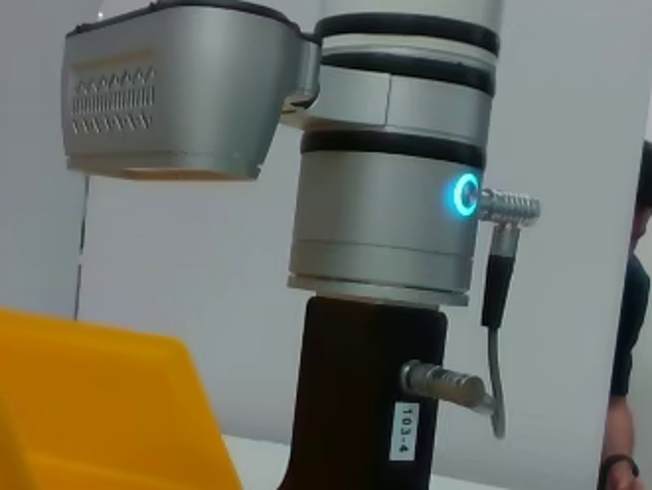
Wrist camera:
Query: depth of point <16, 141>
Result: 82 cm
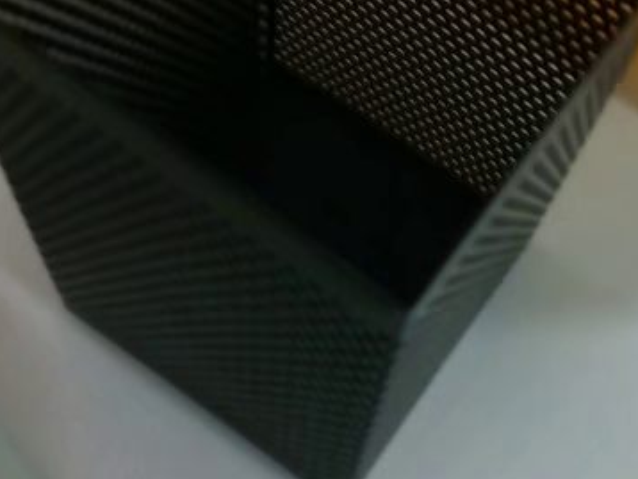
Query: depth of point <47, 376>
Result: 22 cm
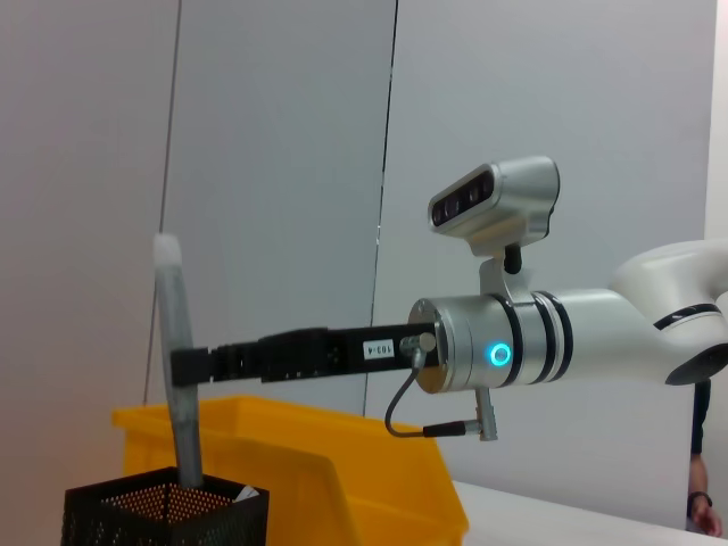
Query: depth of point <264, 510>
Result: 35 cm
